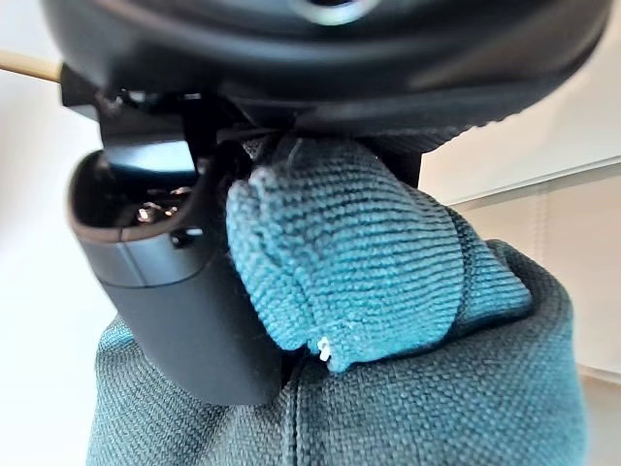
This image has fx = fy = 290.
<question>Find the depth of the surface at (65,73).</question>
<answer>Approx. 58 millimeters.</answer>
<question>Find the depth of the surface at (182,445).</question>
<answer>Approx. 72 millimeters.</answer>
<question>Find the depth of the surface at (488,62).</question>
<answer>Approx. 48 millimeters.</answer>
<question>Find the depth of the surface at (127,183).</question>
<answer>Approx. 61 millimeters.</answer>
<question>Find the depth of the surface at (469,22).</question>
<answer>Approx. 42 millimeters.</answer>
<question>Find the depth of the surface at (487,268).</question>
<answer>Approx. 66 millimeters.</answer>
